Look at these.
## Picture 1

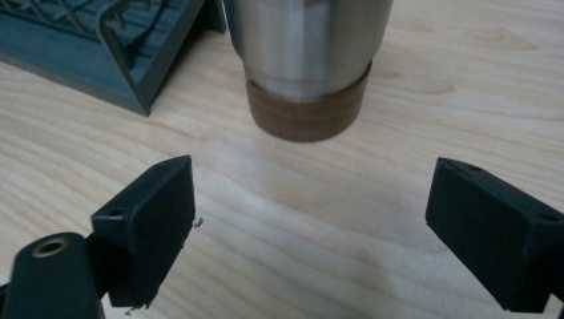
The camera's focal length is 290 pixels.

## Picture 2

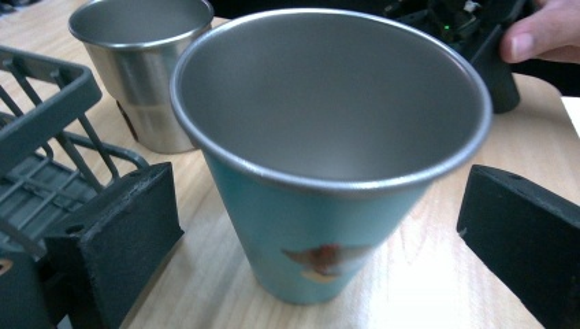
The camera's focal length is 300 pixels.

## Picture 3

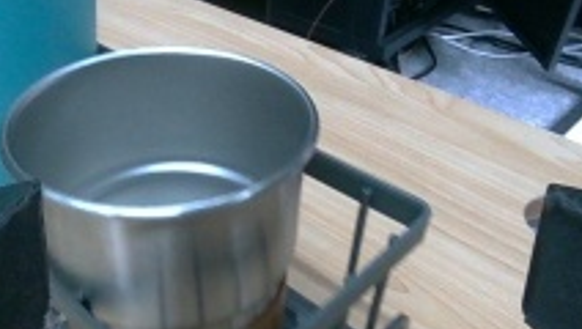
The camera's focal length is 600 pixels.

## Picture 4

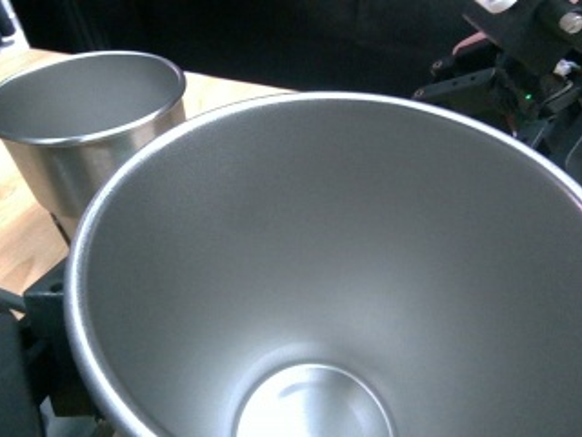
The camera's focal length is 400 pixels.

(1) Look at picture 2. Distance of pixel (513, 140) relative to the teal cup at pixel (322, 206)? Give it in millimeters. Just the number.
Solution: 243
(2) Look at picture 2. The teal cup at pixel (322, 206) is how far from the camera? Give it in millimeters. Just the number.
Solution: 66
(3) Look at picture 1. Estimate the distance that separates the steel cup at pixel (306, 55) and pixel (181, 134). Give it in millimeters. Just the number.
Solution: 90
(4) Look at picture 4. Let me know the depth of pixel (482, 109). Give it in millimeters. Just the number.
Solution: 204
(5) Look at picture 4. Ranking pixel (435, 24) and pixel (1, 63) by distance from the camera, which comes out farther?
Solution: pixel (435, 24)
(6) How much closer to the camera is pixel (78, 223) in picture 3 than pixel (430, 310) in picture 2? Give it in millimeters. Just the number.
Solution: 28
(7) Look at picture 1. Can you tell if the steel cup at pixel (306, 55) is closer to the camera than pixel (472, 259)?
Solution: No.
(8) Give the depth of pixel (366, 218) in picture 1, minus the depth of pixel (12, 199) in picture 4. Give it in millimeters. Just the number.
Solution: -106
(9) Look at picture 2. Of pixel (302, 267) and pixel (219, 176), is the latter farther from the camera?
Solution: No.
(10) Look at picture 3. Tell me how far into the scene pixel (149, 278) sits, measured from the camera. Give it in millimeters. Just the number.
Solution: 129
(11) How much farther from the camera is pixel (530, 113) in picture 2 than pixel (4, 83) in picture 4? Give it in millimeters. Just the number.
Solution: 98
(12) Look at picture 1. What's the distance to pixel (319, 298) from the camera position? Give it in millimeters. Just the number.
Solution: 115
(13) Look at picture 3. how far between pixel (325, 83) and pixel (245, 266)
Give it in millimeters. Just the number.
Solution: 318
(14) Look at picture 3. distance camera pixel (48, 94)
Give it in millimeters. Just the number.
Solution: 165
